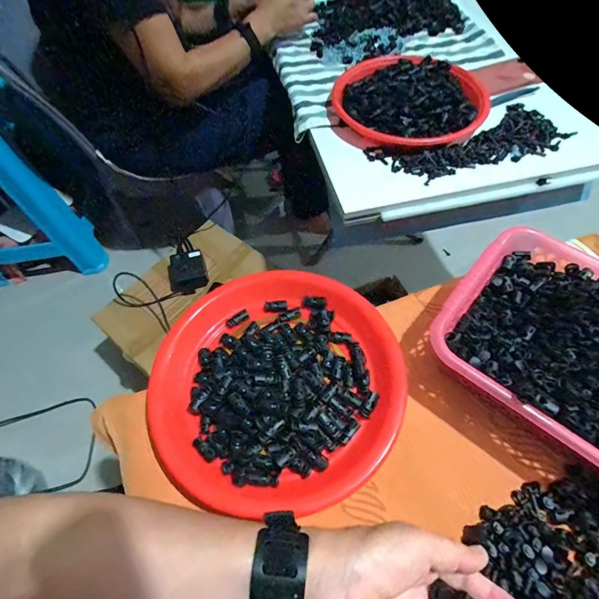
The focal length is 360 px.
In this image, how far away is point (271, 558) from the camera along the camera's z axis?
243 millimetres

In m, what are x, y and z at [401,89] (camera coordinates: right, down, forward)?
(0.171, -0.350, 0.608)

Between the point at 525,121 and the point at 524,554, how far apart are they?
2.019 ft

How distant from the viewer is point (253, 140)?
942mm

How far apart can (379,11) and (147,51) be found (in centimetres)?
50.2

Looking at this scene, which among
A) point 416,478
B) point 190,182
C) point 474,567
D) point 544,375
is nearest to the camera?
point 474,567

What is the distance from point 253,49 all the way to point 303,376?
0.691 metres

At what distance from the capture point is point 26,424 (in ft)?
3.368

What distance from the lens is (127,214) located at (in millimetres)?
1037

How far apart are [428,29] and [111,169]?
779mm

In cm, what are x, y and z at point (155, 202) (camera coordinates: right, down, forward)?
(-39.8, -26.7, 100.6)

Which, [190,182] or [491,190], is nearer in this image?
[491,190]

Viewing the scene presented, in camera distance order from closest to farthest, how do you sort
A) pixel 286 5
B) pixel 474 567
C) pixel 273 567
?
pixel 273 567
pixel 474 567
pixel 286 5

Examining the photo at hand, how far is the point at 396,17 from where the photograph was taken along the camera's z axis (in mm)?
782

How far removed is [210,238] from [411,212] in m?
0.506

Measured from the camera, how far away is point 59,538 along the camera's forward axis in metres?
0.230

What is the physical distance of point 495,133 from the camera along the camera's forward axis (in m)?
0.588

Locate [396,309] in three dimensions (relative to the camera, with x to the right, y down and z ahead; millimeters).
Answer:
(124, 12, 463)

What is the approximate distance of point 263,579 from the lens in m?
0.235

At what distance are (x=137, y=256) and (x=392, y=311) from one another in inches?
37.81

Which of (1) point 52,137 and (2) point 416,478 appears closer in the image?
(2) point 416,478

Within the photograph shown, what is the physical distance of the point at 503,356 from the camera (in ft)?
1.181

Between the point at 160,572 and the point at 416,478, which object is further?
the point at 416,478
